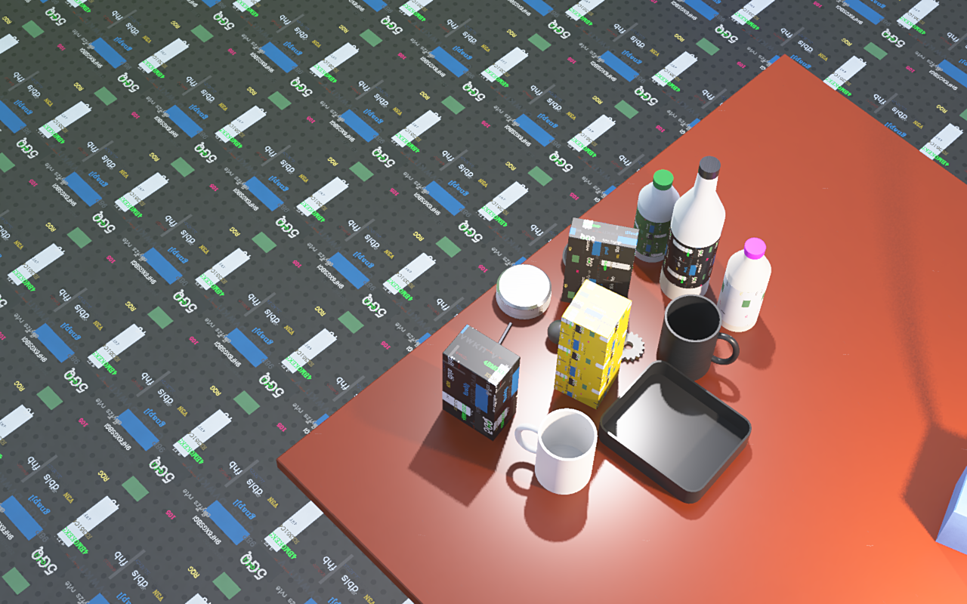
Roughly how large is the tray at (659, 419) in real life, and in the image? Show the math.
Physical span ≈ 18.7 cm
Opposite edges: (623, 393), (725, 468)
Span in the image = √((725 - 623)² + (468 - 393)²) = 127 px
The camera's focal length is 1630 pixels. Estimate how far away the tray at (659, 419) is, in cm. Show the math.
Depth = focal length · physical span / span in the image = 1630 · 18.7 / 127 = 240.0 cm
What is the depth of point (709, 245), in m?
2.42
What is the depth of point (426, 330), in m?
3.37
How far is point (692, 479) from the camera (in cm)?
236.9
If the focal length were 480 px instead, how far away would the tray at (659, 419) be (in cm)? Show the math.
Depth = focal length · physical span / span in the image = 480 · 18.7 / 127 = 70.7 cm
